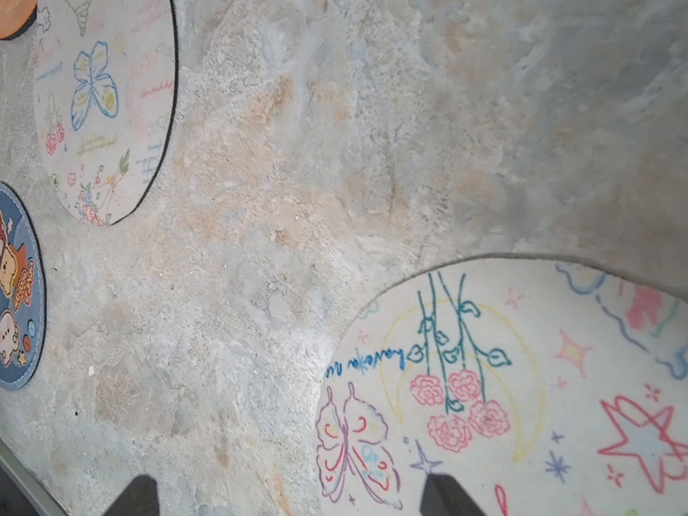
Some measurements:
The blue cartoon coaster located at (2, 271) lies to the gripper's left.
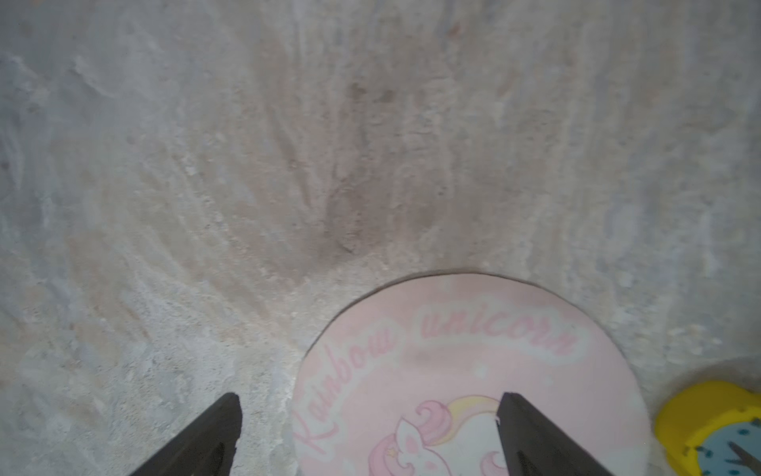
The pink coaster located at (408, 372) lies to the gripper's right.
